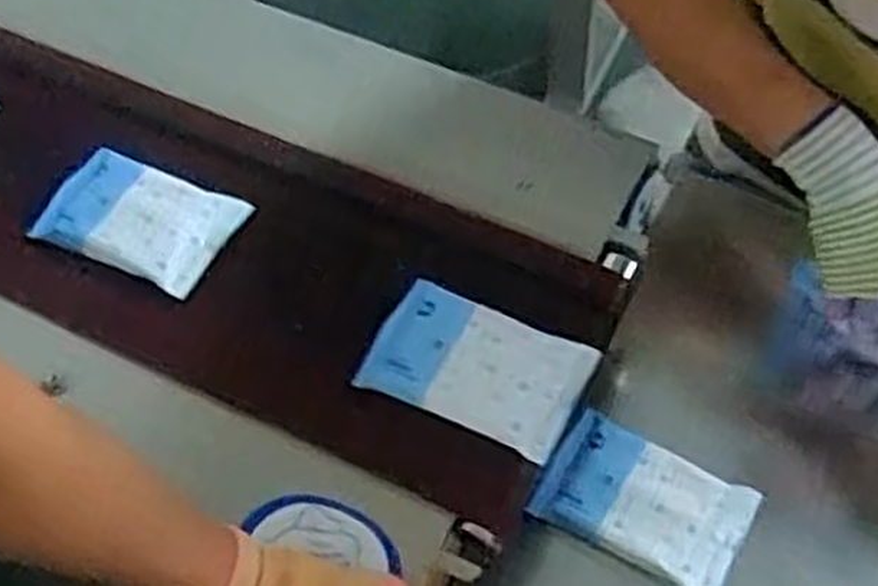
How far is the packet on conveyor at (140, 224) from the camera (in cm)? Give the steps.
Edge pixels: (60, 184), (221, 250)
Actual size ≈ 12.1 cm
Apparent size = √((221 - 60)² + (250 - 184)²) = 174 px
Focal length ≈ 1060 px
Depth = focal length × actual size / apparent size = 1060 × 12.1 / 174 = 73.7 cm
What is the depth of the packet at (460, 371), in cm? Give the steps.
Edge pixels: (379, 330), (572, 412)
Actual size ≈ 13.3 cm
Apparent size = √((572 - 379)² + (412 - 330)²) = 210 px
Depth = focal length × actual size / apparent size = 1060 × 13.3 / 210 = 67.1 cm
